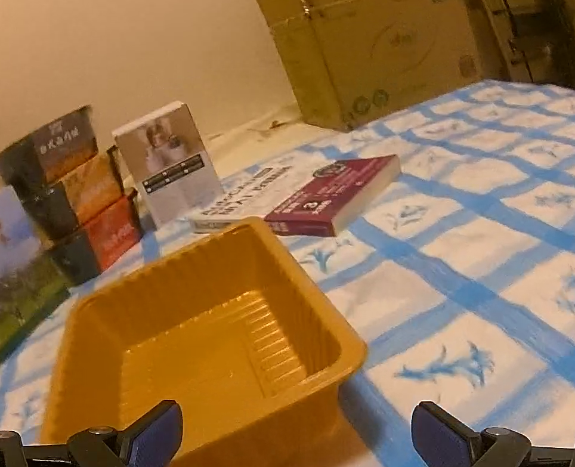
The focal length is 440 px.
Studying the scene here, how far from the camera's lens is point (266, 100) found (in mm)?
1327

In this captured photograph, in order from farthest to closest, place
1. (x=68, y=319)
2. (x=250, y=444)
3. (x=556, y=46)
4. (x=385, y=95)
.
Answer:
(x=556, y=46)
(x=385, y=95)
(x=68, y=319)
(x=250, y=444)

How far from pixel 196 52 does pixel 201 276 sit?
1007mm

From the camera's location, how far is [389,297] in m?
0.351

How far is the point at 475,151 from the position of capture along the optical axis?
58.0cm

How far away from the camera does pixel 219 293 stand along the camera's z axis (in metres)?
0.427

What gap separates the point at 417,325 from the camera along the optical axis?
30.8cm

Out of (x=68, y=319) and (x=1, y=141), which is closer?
(x=68, y=319)

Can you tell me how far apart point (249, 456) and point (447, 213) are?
12.68 inches

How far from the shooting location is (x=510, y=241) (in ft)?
1.183

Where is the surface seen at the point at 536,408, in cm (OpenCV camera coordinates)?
(13.9, 9.2, 20.5)

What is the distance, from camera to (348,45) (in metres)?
0.841

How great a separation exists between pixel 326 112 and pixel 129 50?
0.637 m

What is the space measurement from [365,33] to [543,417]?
82.0 cm

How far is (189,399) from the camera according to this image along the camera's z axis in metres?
0.319

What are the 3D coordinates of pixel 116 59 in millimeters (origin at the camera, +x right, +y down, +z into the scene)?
(-489, -515, 1156)

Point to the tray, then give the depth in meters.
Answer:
[215, 247], 0.423 meters

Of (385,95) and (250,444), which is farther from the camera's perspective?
(385,95)
